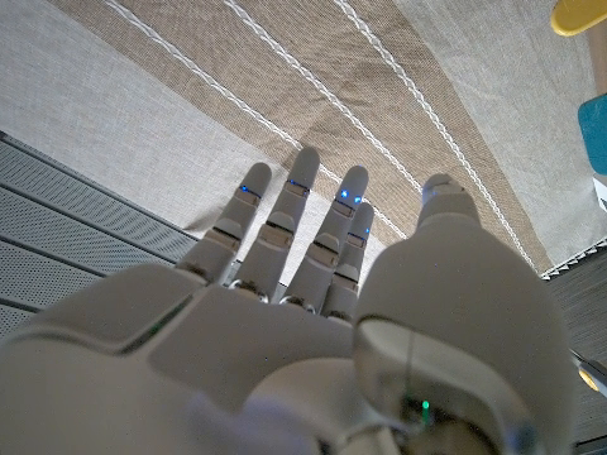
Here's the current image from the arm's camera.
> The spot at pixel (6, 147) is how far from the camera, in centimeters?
around 129.4 cm
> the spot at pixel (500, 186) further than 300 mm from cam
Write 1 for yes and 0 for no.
1
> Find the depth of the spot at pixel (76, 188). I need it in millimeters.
around 1395 mm
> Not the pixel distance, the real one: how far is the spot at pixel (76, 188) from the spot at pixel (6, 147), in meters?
around 0.248 m
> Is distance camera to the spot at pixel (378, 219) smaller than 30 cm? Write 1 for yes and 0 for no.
0
